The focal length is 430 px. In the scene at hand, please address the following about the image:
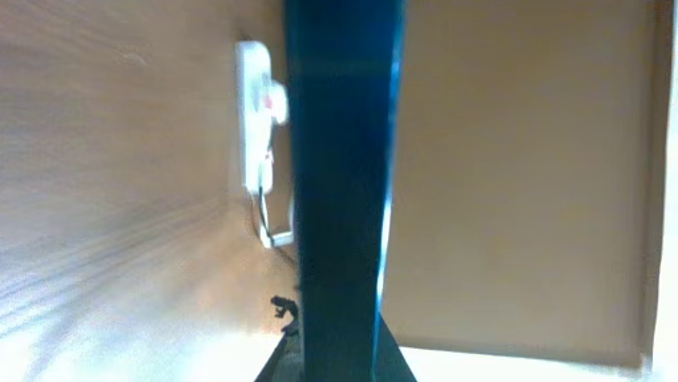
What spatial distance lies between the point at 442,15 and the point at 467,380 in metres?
0.840

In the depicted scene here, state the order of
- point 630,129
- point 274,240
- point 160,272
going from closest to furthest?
point 160,272 → point 274,240 → point 630,129

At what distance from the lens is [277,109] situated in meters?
0.603

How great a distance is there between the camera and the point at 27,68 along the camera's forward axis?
0.822ft

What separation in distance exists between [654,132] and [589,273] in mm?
333

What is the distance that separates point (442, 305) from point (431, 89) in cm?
49.5

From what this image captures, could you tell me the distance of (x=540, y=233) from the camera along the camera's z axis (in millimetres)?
949

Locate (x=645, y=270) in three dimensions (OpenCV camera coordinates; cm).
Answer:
(67.2, 17.5, 93.1)

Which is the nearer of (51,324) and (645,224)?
(51,324)

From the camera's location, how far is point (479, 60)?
3.081 ft

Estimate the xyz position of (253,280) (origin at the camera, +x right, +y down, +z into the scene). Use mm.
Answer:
(-134, 139, 684)

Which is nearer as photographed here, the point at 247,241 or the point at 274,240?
the point at 247,241

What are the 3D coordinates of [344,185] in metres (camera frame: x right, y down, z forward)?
(0.001, -0.001, 0.050)

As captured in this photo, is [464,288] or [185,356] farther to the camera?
[464,288]

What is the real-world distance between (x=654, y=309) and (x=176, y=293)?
0.989 meters

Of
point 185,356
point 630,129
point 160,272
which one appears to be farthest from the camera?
point 630,129

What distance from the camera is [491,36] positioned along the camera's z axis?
0.931 metres

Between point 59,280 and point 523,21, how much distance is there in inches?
37.88

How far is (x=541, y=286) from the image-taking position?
959 millimetres

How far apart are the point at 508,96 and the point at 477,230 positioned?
0.305m

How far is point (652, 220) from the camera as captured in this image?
2.993 feet

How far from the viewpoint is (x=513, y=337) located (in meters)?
0.982

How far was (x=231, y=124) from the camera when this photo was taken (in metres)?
0.576
